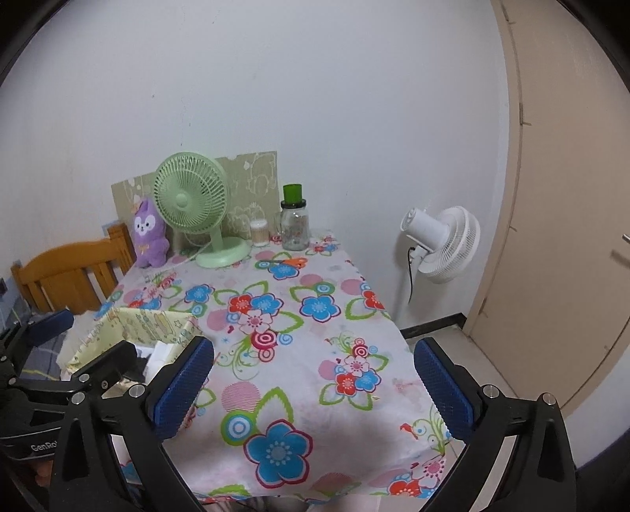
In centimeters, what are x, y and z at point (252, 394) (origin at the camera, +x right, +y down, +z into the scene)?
(-8.8, 18.1, 31.3)

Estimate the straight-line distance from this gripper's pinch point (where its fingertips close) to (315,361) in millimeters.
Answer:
261

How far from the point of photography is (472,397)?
6.2 cm

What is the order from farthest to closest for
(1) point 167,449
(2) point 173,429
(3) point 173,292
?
1. (3) point 173,292
2. (1) point 167,449
3. (2) point 173,429

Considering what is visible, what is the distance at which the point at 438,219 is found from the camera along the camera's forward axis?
0.78 meters

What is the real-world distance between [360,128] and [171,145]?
60.6 centimetres

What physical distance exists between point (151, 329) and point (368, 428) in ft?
1.22

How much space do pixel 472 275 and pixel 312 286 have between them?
1.04 m

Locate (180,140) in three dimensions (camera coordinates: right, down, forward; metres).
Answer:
(-0.409, -0.398, 0.589)

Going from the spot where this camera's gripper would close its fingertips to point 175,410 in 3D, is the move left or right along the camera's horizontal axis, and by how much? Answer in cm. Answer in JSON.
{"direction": "left", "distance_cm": 5.3}

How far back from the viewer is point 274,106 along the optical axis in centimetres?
60.4

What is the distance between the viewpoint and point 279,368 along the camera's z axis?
355 millimetres

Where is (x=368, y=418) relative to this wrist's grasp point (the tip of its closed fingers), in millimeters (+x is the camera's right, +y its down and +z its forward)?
(72, 161, 144)

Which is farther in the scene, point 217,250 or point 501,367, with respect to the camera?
point 501,367

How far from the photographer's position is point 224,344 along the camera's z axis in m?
0.40

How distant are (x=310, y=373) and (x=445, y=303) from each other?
1.13 meters

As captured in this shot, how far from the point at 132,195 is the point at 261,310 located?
2.039 ft

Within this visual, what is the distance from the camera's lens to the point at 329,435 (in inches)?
10.10

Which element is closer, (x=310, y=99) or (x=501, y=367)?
(x=310, y=99)

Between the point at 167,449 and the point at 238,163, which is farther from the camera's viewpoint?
the point at 238,163

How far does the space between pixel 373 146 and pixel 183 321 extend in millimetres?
745

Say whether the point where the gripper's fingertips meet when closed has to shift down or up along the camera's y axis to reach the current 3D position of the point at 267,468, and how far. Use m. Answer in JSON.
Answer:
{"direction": "down", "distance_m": 0.201}

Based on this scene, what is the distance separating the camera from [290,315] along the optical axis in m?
0.46

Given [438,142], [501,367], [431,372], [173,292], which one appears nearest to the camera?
[431,372]

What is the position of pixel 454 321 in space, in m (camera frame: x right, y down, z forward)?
(0.888, 0.325, 1.318)

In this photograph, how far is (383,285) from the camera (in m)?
1.02

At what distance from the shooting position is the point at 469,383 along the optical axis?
2.75 inches
